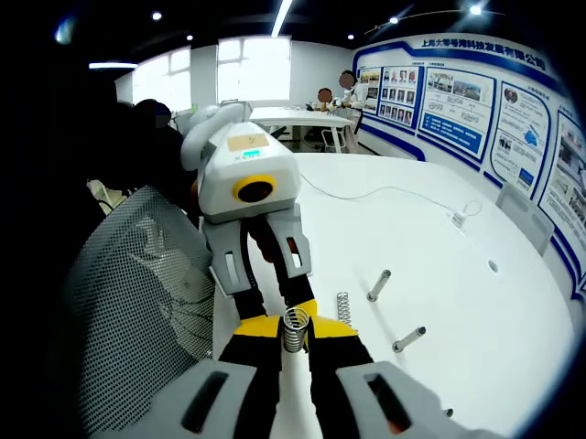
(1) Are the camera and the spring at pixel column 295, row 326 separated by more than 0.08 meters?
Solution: Yes.
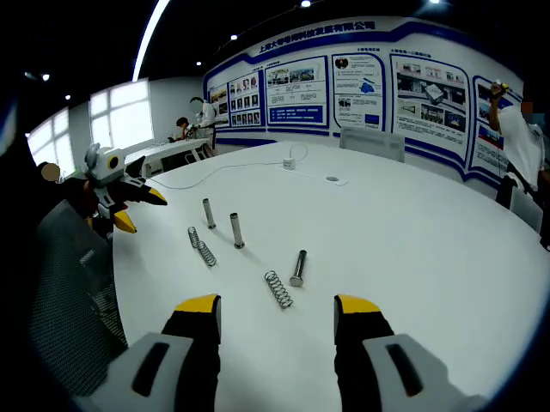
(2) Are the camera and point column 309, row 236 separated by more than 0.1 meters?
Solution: Yes.
